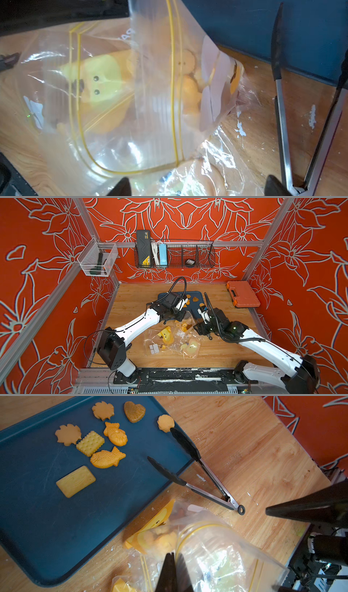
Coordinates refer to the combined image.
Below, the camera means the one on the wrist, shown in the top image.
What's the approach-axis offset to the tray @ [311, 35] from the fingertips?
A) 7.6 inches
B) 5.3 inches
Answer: A)
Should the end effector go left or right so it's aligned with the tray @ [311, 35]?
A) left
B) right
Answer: B)
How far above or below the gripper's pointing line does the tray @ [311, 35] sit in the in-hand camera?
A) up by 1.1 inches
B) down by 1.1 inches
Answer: A)
